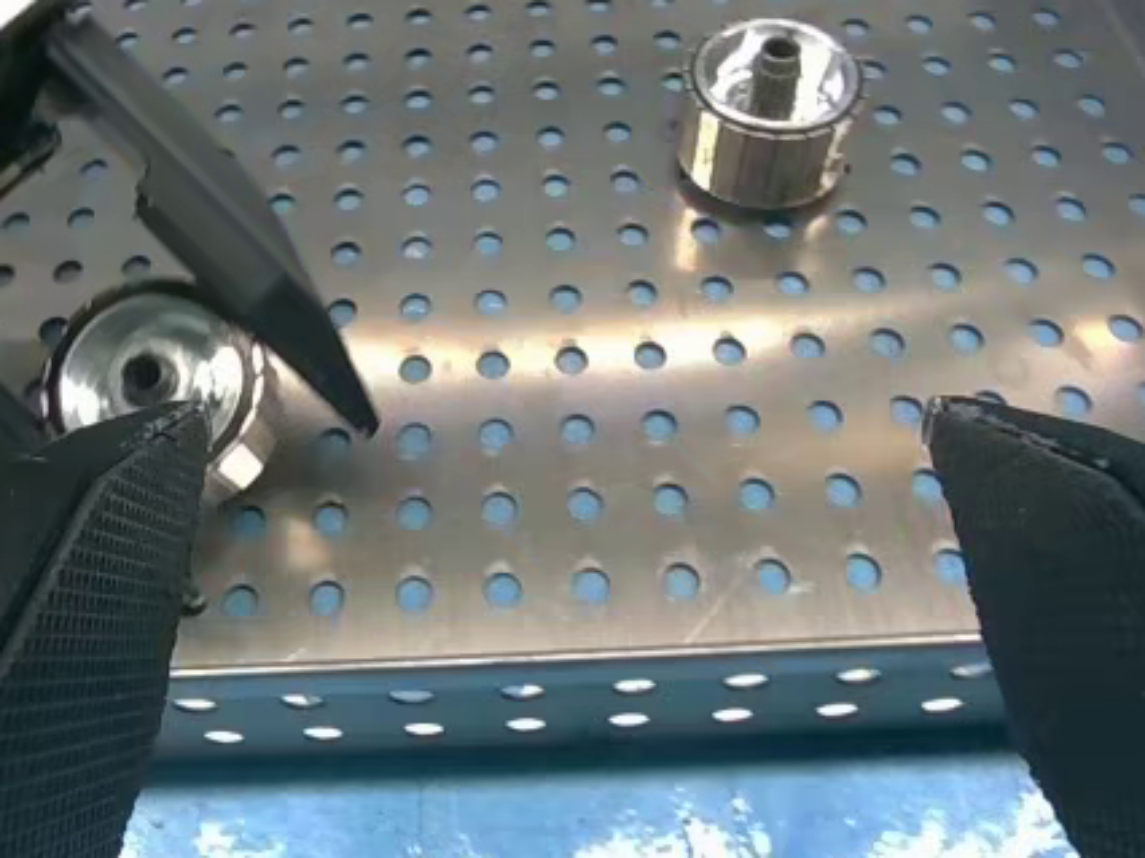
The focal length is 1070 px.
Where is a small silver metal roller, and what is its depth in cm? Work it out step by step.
Location: (146, 342)
Edges: (66, 333), (276, 424)
Span in the image = sqrt((276 - 66)^2 + (424 - 333)^2) = 229 px
Actual span ≈ 4.1 cm
Depth = focal length * actual span / span in the image = 1070 * 4.1 / 229 = 19.2 cm
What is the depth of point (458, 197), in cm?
25.1
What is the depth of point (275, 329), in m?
0.170
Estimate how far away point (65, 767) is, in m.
0.070
